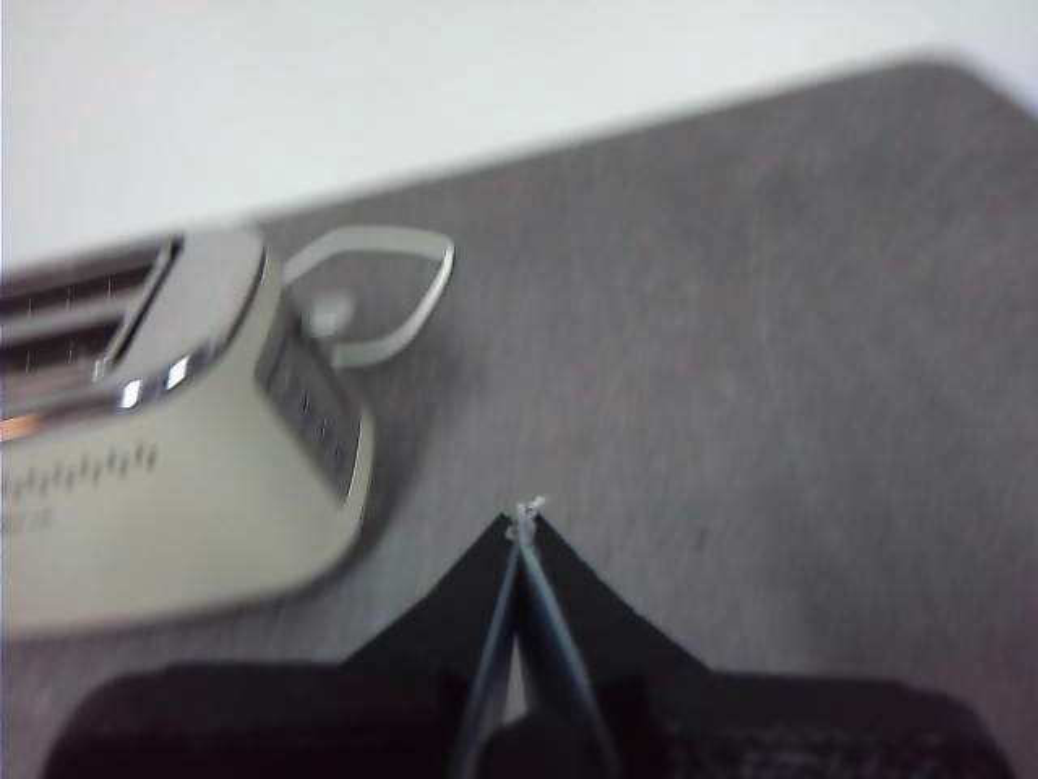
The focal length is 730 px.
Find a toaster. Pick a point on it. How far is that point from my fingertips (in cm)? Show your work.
Where the fingertips would meet: at (531, 528), depth ≈ 13.4 cm
Toaster: at (188, 437), depth ≈ 32.7 cm
Ahead = object depth − fingertip depth = 32.7 − 13.4 = 19.3 cm
Right of the fingertips ≈ -15.3 cm
Down from the fingertips ≈ -0.3 cm
Distance = √(ahead² + right² + down²) = √(19.3² + (-15.3)² + (-0.3)²) = 24.6 cm
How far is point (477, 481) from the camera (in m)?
0.47
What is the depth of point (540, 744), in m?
0.09
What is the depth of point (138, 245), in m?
0.41
